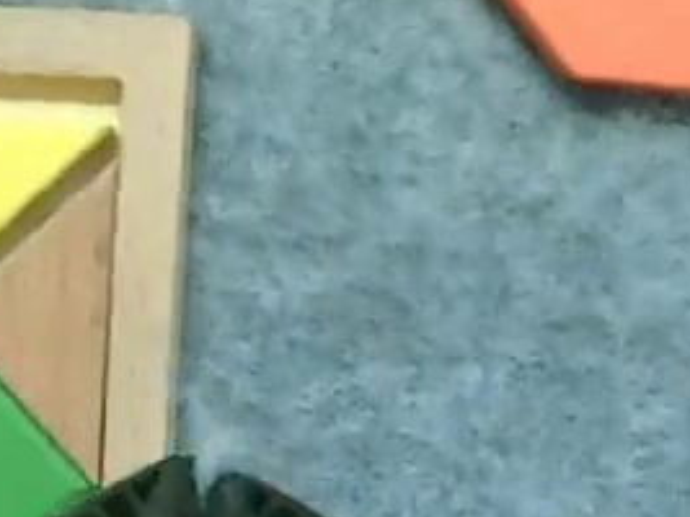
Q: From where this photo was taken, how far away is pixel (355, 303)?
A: 17.6 centimeters.
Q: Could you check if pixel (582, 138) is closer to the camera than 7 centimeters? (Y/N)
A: N.
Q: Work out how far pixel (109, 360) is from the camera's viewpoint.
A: 17.0 centimeters.
